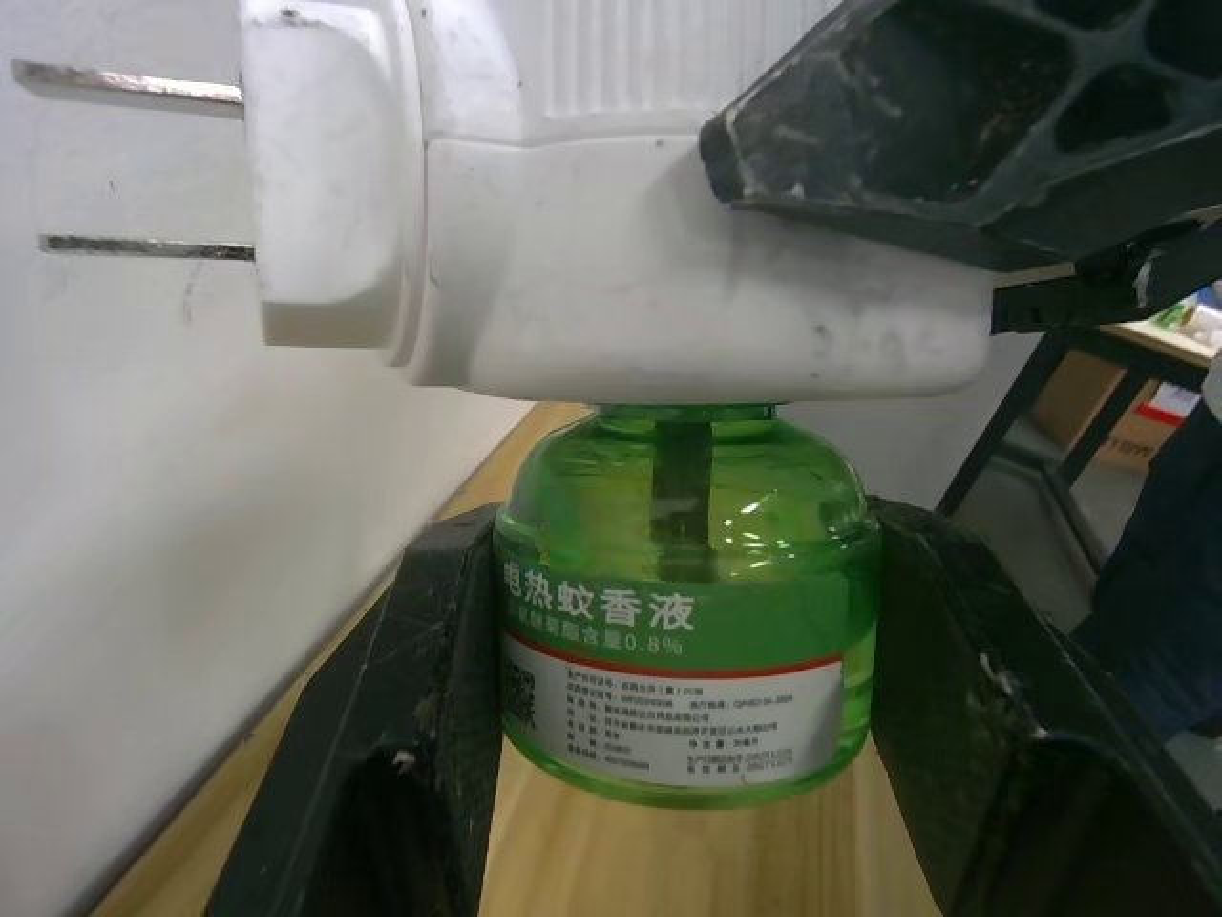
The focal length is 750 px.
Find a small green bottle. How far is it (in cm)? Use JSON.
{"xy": [753, 692], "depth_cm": 7.0}
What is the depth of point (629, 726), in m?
0.071
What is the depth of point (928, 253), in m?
0.064
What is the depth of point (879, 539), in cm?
8.2
